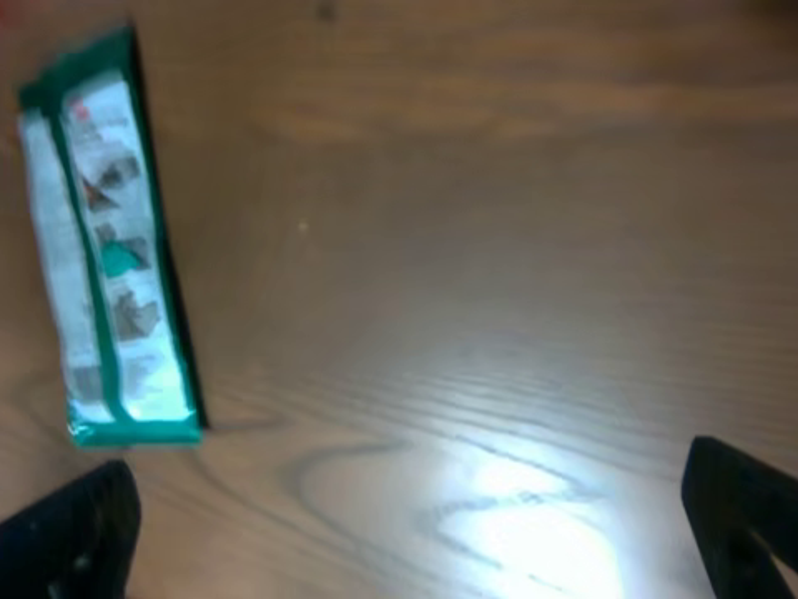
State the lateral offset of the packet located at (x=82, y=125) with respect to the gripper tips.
My estimate is 22.7 centimetres to the left.
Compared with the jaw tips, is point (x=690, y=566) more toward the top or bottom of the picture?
Point (x=690, y=566) is nearer the bottom of the picture than the jaw tips.
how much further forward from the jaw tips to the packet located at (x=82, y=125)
Looks like 32.5 centimetres.
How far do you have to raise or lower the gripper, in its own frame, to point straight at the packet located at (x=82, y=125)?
Looks like 2.4 centimetres up.
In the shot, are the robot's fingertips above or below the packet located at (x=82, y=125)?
The robot's fingertips appear below the packet located at (x=82, y=125) in the shot.
